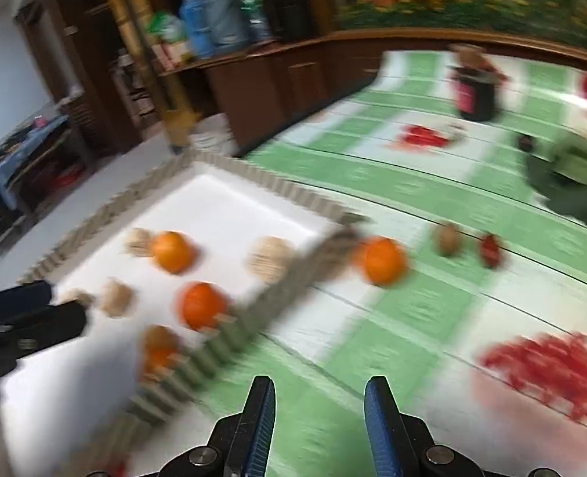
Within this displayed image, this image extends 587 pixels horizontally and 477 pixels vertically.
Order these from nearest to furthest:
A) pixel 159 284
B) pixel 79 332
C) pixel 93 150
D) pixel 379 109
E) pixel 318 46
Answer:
1. pixel 79 332
2. pixel 159 284
3. pixel 379 109
4. pixel 318 46
5. pixel 93 150

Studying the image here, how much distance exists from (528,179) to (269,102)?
53.24 inches

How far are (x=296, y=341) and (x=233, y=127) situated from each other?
166.9 cm

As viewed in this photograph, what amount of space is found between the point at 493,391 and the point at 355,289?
4.29 inches

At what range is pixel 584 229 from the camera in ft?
0.690

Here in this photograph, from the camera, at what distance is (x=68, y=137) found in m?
3.172

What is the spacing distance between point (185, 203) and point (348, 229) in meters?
0.193

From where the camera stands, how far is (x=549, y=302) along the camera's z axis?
0.176m

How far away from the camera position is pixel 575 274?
18.5 centimetres

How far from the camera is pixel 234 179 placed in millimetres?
341

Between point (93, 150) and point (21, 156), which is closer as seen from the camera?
point (21, 156)

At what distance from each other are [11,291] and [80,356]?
101 mm

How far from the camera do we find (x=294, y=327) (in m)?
0.218

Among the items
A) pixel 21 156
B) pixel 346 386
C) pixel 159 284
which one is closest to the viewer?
pixel 346 386

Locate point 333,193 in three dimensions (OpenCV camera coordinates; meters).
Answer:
(0.036, -0.041, 0.319)

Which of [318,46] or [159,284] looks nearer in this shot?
[159,284]

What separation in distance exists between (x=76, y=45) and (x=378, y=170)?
3.732 metres

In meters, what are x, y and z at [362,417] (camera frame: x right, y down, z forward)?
(0.035, 0.089, 0.162)

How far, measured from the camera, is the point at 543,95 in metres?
0.366

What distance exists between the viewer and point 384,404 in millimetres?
91

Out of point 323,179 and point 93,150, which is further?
point 93,150

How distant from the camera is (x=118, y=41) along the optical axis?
11.729 feet

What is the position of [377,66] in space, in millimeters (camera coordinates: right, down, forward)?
(301, -663, 1219)
